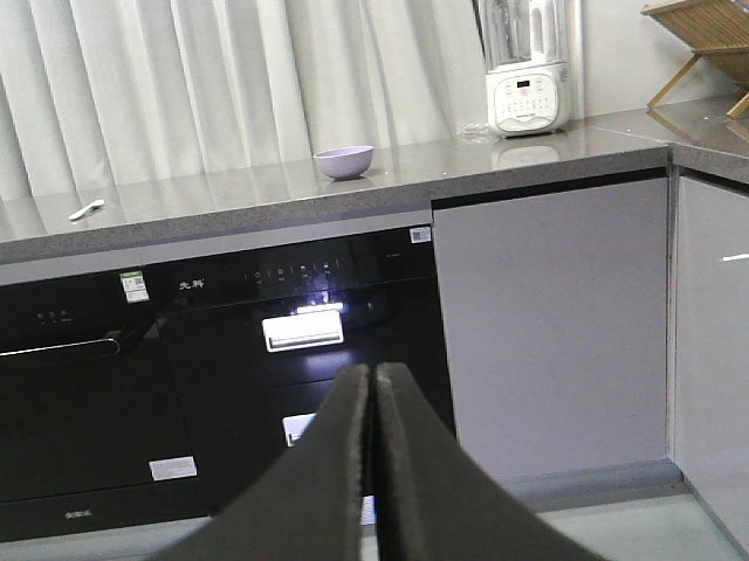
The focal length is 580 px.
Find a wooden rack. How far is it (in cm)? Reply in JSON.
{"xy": [702, 36], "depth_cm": 144.9}
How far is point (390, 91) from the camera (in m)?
1.672
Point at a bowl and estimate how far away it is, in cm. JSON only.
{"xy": [343, 161], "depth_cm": 126.3}
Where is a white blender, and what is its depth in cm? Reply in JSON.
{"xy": [528, 69], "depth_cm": 141.0}
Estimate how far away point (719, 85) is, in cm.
163.7
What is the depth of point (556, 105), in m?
1.408
